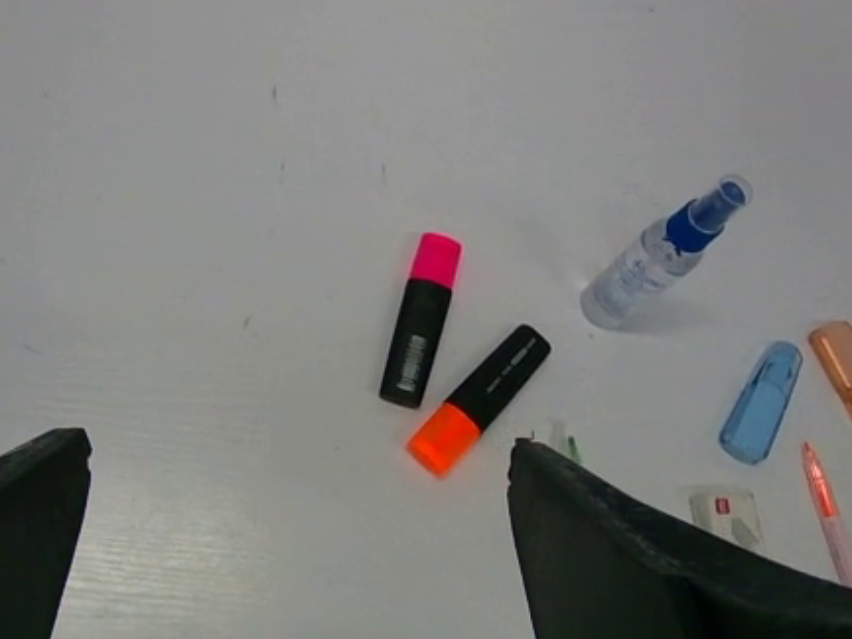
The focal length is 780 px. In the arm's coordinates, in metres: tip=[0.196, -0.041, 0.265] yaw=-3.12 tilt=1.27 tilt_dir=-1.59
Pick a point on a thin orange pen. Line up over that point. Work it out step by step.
Thin orange pen: at (823, 496)
Going straight down, the gripper lands at: (234, 591)
Offset right in the picture ≈ 0.337 m
Offset up in the picture ≈ 0.062 m
Picture right, in the arm's axes = (cos(yaw), sin(yaw)) = (cos(-3.12), sin(-3.12)) = (-1.000, -0.022)
Picture up, in the arm's axes = (-sin(yaw), cos(yaw)) = (0.022, -1.000)
Move = offset right × picture right + offset up × picture up = 0.337 × (-1.000, -0.022) + 0.062 × (0.022, -1.000) = (-0.336, -0.069) m
Target = tip + move = (0.196, -0.041) + (-0.336, -0.069) = (-0.140, -0.110) m
Length of the move = √((-0.336)² + (-0.069)²) = 0.343 m
Lined up before the move (within 0.02 m)? 0.343 ≥ 0.02, so no
